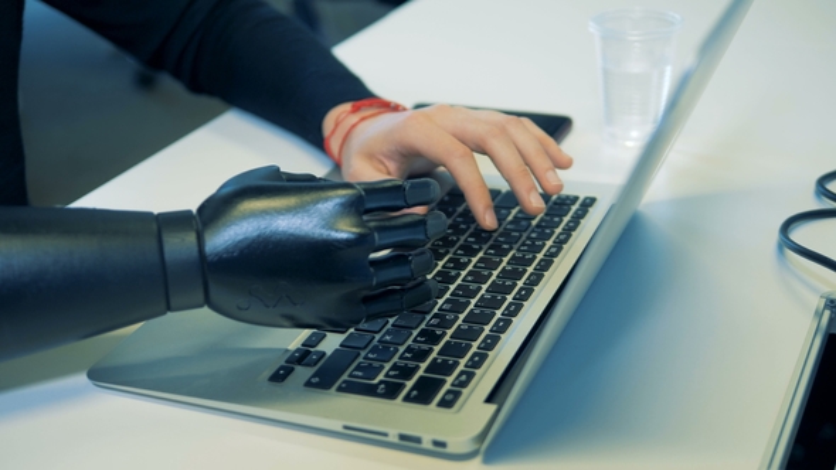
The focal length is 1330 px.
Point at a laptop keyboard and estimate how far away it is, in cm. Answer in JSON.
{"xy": [455, 313], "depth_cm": 76.7}
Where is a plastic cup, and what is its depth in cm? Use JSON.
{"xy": [634, 70], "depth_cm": 100.1}
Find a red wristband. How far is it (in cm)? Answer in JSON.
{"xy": [352, 111], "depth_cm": 103.5}
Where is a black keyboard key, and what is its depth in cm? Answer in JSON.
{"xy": [371, 388], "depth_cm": 71.3}
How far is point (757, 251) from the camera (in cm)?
83.1
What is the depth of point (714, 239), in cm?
85.0
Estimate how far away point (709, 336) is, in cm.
75.8
